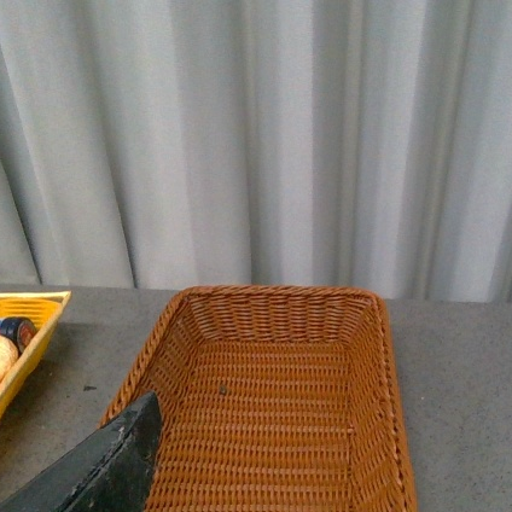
Please give the horizontal and the vertical move that line up the jaws with the basket at (x=283, y=480). I need it in centimetres.
It needs 3.1 centimeters left and 26.5 centimeters down.
distance camera the basket at (x=283, y=480)
I need it in centimetres.
40.2 centimeters or so.
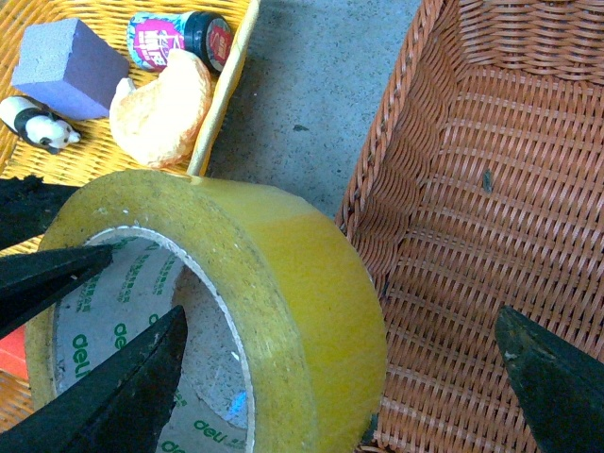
Please give the horizontal and the vertical move that line up the jaws with the basket at (x=494, y=90). I need it in centimetres.
It needs 12.9 centimeters right and 2.3 centimeters up.
distance camera the basket at (x=494, y=90)
I need it in centimetres.
26.7 centimeters or so.
